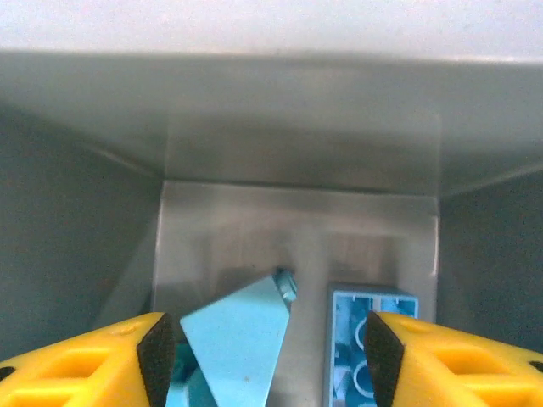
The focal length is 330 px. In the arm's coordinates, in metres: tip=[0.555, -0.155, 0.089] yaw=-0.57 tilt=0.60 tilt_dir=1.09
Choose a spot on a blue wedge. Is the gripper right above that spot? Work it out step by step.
Blue wedge: pixel (238, 335)
Where the gripper would land: (273, 313)
Gap right in the picture ≈ -0.012 m
Gap up in the picture ≈ -0.007 m
Picture right, in the arm's axes = (cos(yaw), sin(yaw)) = (cos(-0.57), sin(-0.57)) = (0.842, -0.540)
Picture up, in the arm's axes = (-sin(yaw), cos(yaw)) = (0.540, 0.842)
Move = gap right × picture right + gap up × picture up = -0.012 × (0.842, -0.540) + (-0.007) × (0.540, 0.842) = (-0.014, 0.001) m
Target = tip + move = (0.555, -0.155) + (-0.014, 0.001) = (0.541, -0.154) m
Distance to move = √((-0.014)² + 0.001²) = 0.014 m
Lined up (within 0.02 m)? 0.014 < 0.02, so yes
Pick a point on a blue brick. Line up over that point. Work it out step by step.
Blue brick: pixel (343, 329)
Where the gripper would land: (273, 313)
Gap right in the picture ≈ 0.026 m
Gap up in the picture ≈ -0.008 m
Picture right, in the arm's axes = (cos(yaw), sin(yaw)) = (cos(-0.57), sin(-0.57)) = (0.842, -0.540)
Picture up, in the arm's axes = (-sin(yaw), cos(yaw)) = (0.540, 0.842)
Move = gap right × picture right + gap up × picture up = 0.026 × (0.842, -0.540) + (-0.008) × (0.540, 0.842) = (0.018, -0.021) m
Target = tip + move = (0.555, -0.155) + (0.018, -0.021) = (0.573, -0.176) m
Distance to move = √(0.018² + (-0.021)²) = 0.028 m
Lined up already (within 0.02 m)? 0.028 ≥ 0.02, so no
